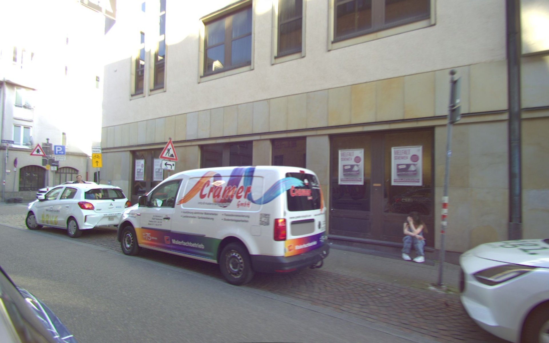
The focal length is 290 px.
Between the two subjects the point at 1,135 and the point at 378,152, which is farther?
the point at 1,135

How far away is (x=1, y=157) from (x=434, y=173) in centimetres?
2535

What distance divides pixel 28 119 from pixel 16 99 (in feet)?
4.84

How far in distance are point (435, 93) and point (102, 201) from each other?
8905 mm

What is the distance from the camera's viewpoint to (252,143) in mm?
8857

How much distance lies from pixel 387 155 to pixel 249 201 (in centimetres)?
402

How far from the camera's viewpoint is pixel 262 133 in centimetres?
848

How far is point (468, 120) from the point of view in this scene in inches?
224

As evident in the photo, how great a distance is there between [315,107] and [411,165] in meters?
2.76

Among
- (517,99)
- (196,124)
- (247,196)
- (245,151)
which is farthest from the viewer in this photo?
(196,124)

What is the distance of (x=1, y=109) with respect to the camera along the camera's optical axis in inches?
767

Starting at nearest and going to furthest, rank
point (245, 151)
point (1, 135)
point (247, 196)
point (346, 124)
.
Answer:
point (247, 196) → point (346, 124) → point (245, 151) → point (1, 135)

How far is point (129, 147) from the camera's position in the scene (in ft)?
39.7

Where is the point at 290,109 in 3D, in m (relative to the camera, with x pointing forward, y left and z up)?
(7.99, -0.56, 1.67)

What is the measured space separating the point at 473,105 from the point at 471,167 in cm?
128

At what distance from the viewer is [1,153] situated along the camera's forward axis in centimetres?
1926

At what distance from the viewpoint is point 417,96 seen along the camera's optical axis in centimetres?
625

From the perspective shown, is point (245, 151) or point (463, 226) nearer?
point (463, 226)

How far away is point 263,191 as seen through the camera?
4.15 m

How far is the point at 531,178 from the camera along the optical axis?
5.18 meters

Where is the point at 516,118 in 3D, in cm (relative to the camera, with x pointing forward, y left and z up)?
(531, -459, 95)

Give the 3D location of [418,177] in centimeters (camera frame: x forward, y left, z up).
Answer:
(630, -327, -16)

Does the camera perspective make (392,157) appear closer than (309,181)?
No
